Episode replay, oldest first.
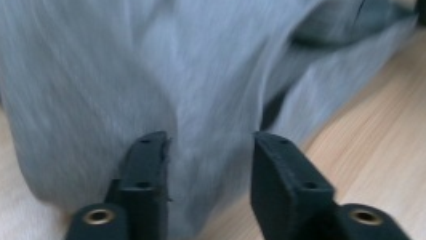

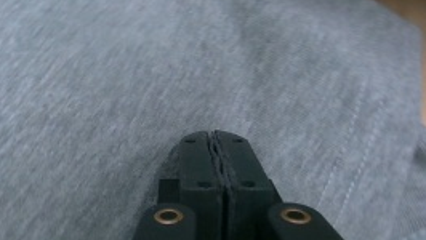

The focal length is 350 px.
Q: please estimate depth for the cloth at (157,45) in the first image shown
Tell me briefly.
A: 16.6 cm.
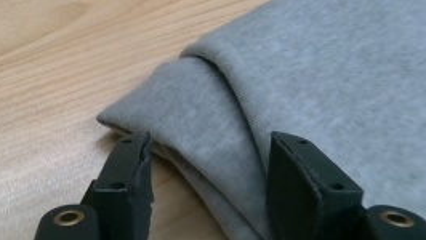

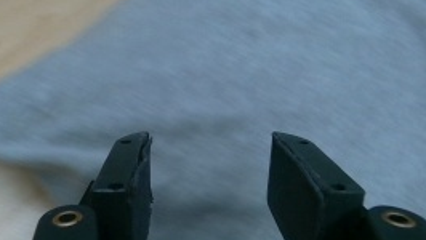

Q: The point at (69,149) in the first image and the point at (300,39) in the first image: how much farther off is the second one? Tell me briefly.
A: The point at (300,39) in the first image is 9.0 cm farther back.
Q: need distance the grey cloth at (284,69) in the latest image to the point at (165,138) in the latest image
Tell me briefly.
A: approx 8.2 cm
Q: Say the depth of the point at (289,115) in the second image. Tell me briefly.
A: It's 10.9 cm away.
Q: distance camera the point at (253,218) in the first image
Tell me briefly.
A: About 13.3 cm.
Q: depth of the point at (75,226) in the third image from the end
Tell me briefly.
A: Looks like 8.6 cm.
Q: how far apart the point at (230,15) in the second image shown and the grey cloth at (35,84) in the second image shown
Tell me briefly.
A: Straight line: 7.0 cm.
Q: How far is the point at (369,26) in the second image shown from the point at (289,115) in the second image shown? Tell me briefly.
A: 5.9 cm
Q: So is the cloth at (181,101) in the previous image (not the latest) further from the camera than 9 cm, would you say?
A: yes
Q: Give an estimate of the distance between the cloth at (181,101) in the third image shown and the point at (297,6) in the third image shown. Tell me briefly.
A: They're about 9.3 cm apart.
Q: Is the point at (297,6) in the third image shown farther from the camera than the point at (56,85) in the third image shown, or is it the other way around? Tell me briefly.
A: The point at (297,6) in the third image shown lies farther out.
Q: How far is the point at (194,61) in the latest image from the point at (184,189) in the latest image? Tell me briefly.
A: Close to 7.8 cm.
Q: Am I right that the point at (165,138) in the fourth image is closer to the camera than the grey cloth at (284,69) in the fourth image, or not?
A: yes
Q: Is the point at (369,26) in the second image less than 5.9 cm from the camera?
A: no
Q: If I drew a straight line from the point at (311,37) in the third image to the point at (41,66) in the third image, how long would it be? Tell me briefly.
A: Roughly 12.4 cm in a straight line.
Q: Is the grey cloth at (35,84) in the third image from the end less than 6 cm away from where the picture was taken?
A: no
